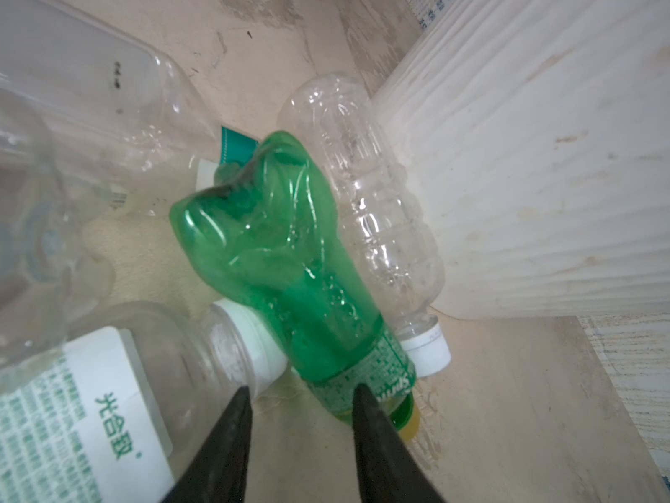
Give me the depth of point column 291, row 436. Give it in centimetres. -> Along the camera's viewing axis, point column 291, row 436 is 14.5cm out.
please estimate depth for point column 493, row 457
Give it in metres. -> Point column 493, row 457 lies at roughly 0.233m from the camera.
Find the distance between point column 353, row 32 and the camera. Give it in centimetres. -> In this image, the depth of point column 353, row 32 is roughly 28.9cm.
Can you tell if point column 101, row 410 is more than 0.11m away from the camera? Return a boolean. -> False
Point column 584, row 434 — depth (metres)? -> From where the picture was taken, point column 584, row 434 is about 0.328m away.
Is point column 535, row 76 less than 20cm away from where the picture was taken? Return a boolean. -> True
